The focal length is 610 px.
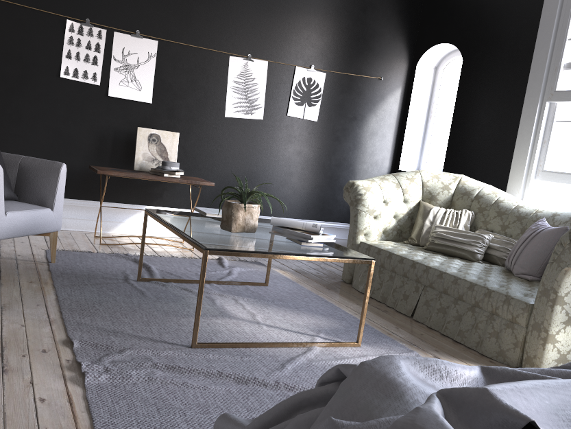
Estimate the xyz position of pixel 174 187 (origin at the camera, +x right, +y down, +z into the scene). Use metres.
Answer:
(-1.23, -0.30, 6.71)

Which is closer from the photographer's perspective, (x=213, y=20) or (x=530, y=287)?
(x=530, y=287)

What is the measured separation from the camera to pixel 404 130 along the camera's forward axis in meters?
7.81

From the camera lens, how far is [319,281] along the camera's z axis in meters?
5.55

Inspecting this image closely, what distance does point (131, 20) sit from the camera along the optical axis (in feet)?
20.5

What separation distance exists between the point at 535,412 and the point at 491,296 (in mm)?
3109

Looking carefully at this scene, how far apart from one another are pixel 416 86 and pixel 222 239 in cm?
494

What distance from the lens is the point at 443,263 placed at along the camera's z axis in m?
4.74

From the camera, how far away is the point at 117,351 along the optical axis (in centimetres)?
304

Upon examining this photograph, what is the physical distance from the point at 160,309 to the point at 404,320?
73.2 inches

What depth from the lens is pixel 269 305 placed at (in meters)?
4.41

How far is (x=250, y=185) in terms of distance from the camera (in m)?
7.10

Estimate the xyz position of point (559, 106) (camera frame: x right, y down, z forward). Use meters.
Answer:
(2.51, -0.98, 5.71)

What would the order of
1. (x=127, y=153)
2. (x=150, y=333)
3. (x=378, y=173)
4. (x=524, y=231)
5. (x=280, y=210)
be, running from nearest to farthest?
(x=150, y=333)
(x=524, y=231)
(x=127, y=153)
(x=280, y=210)
(x=378, y=173)

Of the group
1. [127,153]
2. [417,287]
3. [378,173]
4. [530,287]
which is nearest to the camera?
[530,287]

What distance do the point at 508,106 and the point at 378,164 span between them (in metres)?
1.91

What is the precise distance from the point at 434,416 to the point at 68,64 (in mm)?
5930

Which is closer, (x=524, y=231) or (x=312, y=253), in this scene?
(x=312, y=253)

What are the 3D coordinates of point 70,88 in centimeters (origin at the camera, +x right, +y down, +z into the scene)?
(-216, -127, 609)

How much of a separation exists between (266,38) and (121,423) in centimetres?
538

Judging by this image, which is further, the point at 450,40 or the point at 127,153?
the point at 450,40

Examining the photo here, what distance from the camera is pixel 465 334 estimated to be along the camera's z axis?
418 centimetres

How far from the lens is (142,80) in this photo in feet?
20.9
